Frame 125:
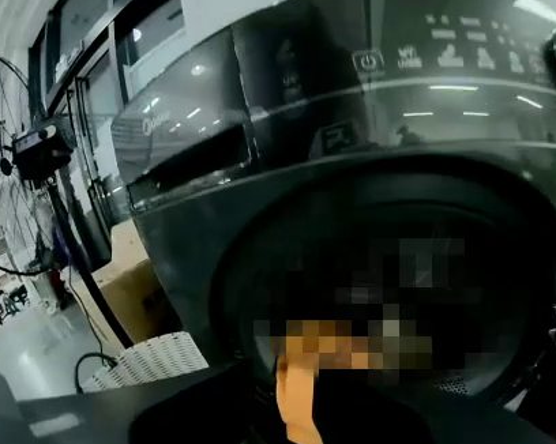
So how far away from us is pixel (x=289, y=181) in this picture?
5.7 in

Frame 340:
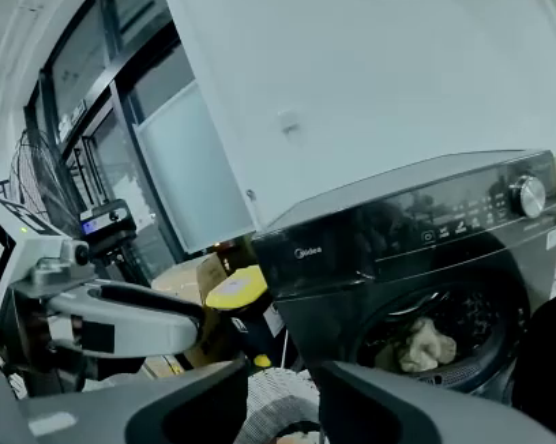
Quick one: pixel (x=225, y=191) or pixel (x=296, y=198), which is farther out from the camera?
Pixel (x=225, y=191)

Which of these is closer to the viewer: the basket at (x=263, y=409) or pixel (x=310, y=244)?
Pixel (x=310, y=244)

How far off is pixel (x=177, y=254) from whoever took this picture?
66.9 in

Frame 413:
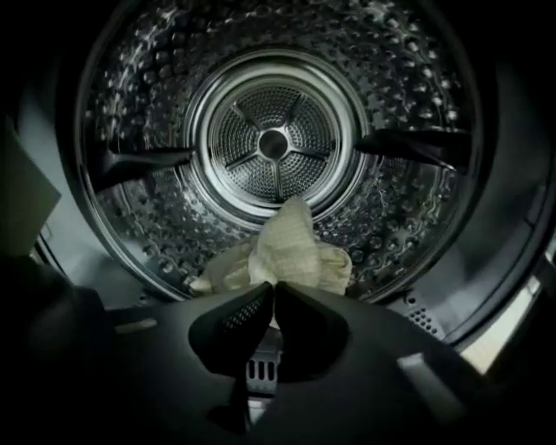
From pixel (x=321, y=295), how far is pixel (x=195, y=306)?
3.0 in

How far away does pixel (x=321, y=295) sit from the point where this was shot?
3.0 in

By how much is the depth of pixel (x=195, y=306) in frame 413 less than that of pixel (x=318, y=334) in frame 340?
12.3 in

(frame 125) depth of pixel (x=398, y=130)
4.4 in

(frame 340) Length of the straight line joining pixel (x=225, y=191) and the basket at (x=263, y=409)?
54.3 in

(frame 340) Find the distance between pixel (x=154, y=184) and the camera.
66.1 in

